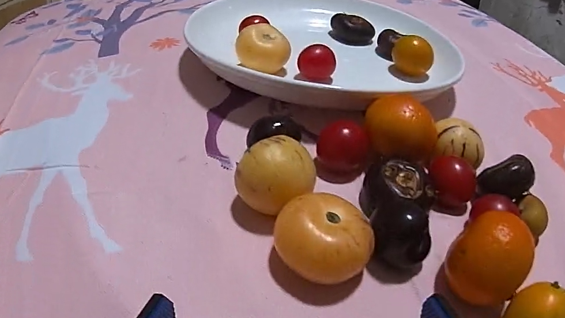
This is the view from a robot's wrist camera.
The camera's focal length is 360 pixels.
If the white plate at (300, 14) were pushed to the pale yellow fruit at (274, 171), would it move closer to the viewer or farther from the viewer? closer
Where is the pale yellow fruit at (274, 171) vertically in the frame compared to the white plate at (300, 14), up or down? down
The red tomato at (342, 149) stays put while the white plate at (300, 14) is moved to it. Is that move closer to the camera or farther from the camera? closer
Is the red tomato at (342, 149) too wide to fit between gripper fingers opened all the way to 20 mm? Yes
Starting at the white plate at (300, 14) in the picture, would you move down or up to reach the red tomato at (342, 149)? down
